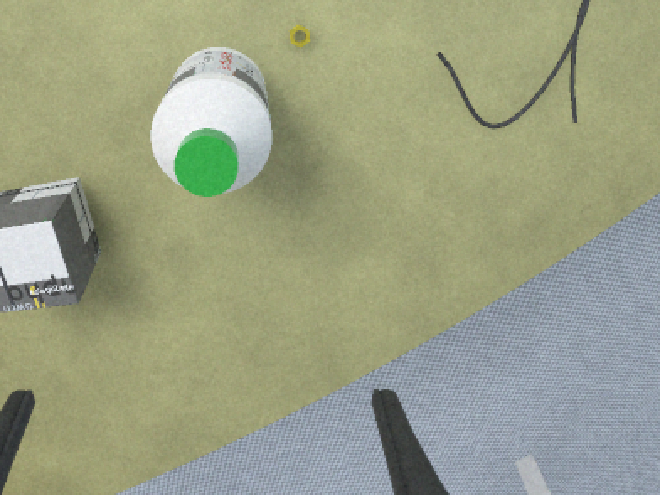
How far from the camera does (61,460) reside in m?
0.55

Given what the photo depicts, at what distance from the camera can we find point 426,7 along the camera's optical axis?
0.40 m

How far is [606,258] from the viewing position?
1.44m

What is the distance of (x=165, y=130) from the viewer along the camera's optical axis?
30.3cm

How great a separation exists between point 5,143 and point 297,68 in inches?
8.51

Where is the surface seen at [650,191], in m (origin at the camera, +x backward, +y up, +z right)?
(-0.487, 0.043, 0.275)

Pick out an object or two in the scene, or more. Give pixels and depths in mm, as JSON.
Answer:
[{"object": "box", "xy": [31, 246], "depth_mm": 362}, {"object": "nut", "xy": [302, 42], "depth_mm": 393}, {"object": "bottle", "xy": [212, 123], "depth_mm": 292}]

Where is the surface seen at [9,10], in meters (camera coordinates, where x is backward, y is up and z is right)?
(-0.359, 0.159, -0.212)

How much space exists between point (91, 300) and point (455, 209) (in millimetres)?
293

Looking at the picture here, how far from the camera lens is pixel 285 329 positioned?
503 millimetres

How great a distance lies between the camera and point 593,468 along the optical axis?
71.57 inches

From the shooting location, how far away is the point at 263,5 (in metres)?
0.38

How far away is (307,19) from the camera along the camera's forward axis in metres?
0.39
